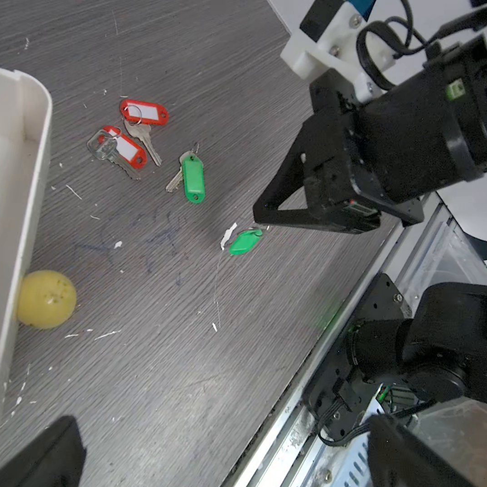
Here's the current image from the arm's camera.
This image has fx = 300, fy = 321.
From the wrist cam's point of view, where is the yellow ball at pixel (x=47, y=306) relative to the gripper's aim, horizontally and vertically? Round it.
Answer:
3 inches to the left, 0 inches up.
What's the range from the camera to the yellow ball at pixel (x=47, y=306)? Round it.
Answer:
6 inches.
